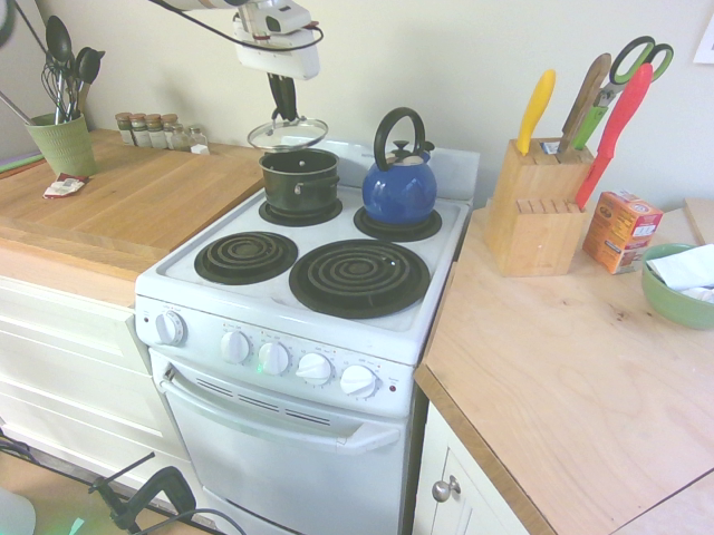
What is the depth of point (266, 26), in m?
0.726
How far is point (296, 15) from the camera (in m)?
0.716
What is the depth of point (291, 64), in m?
0.762
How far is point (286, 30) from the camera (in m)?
0.707
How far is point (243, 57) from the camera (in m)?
0.846
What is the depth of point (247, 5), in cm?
71.7
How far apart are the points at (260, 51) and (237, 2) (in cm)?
15.1
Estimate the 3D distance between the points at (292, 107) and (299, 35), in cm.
15.8
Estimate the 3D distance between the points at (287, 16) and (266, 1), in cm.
4.2
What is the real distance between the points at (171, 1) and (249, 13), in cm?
11.9
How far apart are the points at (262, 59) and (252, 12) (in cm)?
9.5
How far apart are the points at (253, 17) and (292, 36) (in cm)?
7.4
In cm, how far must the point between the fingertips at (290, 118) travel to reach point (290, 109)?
2.6
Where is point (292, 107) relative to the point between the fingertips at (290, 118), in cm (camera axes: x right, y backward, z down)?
0.8, 2.2, -1.4
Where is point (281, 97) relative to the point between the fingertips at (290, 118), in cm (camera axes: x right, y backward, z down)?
-1.1, 3.8, -2.8
